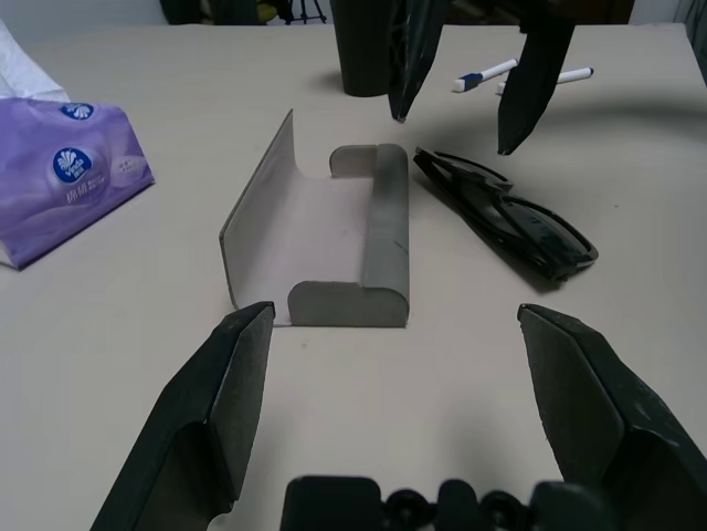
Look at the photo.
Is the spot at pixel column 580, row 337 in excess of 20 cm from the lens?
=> no
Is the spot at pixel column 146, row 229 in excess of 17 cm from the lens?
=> yes
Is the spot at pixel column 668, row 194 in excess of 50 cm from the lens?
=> no
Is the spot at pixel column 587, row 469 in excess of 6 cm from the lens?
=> yes
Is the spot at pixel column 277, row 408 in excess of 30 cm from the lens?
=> no
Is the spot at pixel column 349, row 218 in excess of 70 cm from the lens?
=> no
